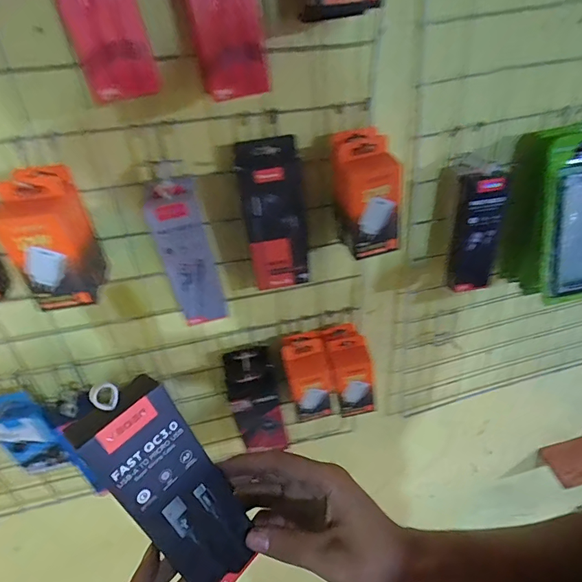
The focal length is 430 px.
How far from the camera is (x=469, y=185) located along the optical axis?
1.721ft

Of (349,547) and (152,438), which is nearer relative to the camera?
(152,438)

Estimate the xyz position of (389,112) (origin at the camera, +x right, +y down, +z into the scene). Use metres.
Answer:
(0.127, -0.232, 0.551)

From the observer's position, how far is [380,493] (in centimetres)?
99.8

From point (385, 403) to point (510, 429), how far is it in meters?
0.379

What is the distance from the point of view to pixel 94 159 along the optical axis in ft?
1.438

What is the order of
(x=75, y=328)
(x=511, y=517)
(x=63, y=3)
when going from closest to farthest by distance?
(x=63, y=3), (x=75, y=328), (x=511, y=517)

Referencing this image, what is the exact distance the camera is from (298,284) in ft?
1.801

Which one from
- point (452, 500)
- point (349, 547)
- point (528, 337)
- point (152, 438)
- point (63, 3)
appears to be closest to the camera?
point (152, 438)

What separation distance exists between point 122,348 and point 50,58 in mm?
347

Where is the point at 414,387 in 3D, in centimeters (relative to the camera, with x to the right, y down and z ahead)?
(22.4, 17.4, 77.1)

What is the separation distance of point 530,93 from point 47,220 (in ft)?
2.070

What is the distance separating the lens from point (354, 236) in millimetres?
485

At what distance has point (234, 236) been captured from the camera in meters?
0.512

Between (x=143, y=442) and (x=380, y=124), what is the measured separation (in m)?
0.511

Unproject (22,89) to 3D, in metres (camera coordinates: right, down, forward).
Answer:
(-0.243, -0.182, 0.385)

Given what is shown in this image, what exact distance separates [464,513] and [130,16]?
1.318 metres

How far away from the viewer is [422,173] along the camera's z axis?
1.820ft

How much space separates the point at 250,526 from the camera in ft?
0.929

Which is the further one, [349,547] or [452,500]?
[452,500]

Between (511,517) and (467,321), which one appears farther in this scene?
(511,517)

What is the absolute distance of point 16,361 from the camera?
0.544 metres

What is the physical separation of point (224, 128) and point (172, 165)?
0.067 metres
